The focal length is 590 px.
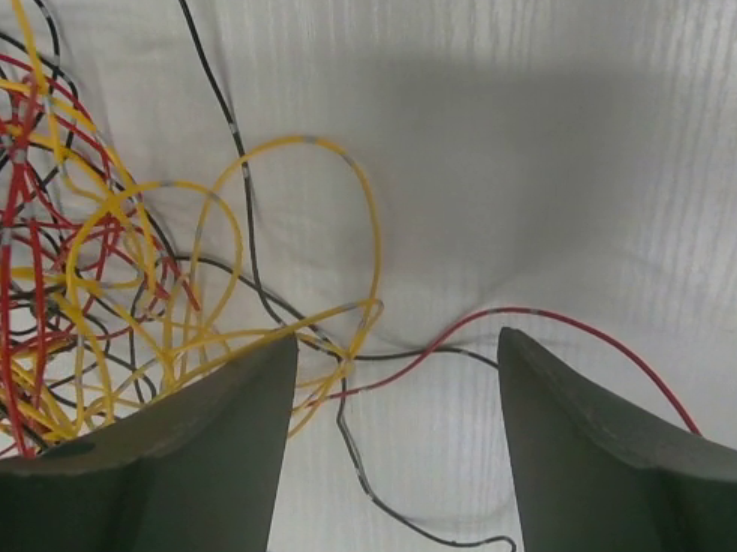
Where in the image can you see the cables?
[51,245]

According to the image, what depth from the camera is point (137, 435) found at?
0.08 meters

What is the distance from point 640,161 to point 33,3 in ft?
0.59

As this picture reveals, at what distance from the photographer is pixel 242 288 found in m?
0.20

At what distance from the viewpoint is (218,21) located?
16.2cm

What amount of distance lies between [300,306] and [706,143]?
127 mm

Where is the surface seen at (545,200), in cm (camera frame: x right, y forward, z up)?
(4.8, 15.5, 2.1)

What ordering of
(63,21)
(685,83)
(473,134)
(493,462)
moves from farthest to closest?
1. (493,462)
2. (63,21)
3. (473,134)
4. (685,83)

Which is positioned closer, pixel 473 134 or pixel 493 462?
pixel 473 134

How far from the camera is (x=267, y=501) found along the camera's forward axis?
4.84 inches

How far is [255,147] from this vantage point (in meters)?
0.17

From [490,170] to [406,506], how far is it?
136 mm

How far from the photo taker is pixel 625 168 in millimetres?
145

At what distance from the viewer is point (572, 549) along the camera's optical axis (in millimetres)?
85

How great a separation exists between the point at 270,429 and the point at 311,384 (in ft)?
0.26

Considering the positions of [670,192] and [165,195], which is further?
[165,195]

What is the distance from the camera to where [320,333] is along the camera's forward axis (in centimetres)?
19.7

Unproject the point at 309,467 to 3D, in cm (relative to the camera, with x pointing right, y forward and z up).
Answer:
(-2.3, 22.9, -7.4)
